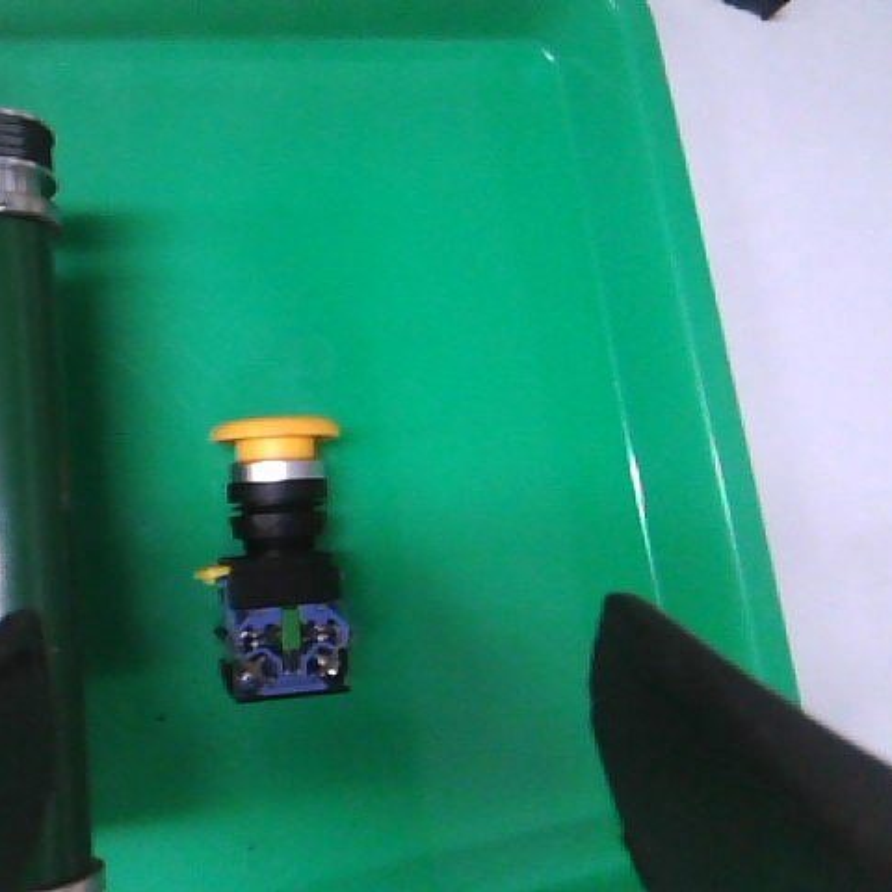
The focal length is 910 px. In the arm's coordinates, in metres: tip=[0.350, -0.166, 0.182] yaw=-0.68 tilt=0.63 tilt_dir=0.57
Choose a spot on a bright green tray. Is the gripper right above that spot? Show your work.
Bright green tray: at (404, 218)
Spot straight below the gripper: (225, 659)
Error right in the picture ≈ 0.063 m
Error up in the picture ≈ 0.146 m
Picture right, in the arm's axes = (cos(yaw), sin(yaw)) = (cos(-0.68), sin(-0.68)) = (0.778, -0.629)
Picture up, in the arm's axes = (-sin(yaw), cos(yaw)) = (0.629, 0.778)
Move = error right × picture right + error up × picture up = 0.063 × (0.778, -0.629) + 0.146 × (0.629, 0.778) = (0.141, 0.074) m
Goal = tip + move = (0.350, -0.166) + (0.141, 0.074) = (0.491, -0.092) m
Distance to move = √(0.141² + 0.074²) = 0.159 m
Lined up (within 0.02 m)? 0.159 ≥ 0.02, so no
